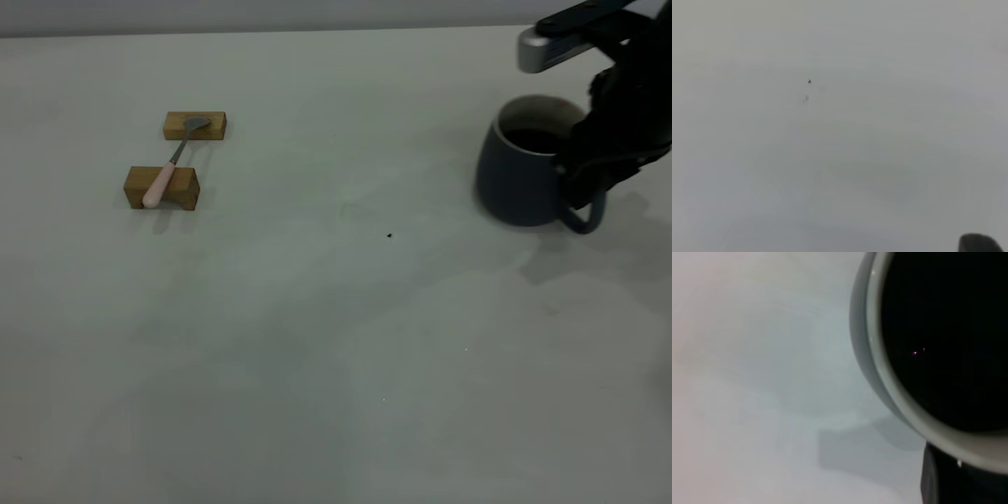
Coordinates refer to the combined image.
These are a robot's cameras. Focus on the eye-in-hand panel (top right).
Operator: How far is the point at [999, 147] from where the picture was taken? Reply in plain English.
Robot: Estimated at 51.9cm.
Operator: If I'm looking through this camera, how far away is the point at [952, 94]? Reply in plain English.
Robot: Estimated at 55.0cm.
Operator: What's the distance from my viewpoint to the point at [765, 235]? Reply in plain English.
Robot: I'd estimate 47.9cm.
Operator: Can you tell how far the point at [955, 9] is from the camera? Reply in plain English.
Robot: I'd estimate 60.2cm.
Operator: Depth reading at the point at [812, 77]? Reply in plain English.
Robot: Estimated at 56.1cm.
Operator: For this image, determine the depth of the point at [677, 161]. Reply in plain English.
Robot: It's roughly 51.6cm from the lens.
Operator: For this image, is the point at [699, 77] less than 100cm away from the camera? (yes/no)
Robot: Yes
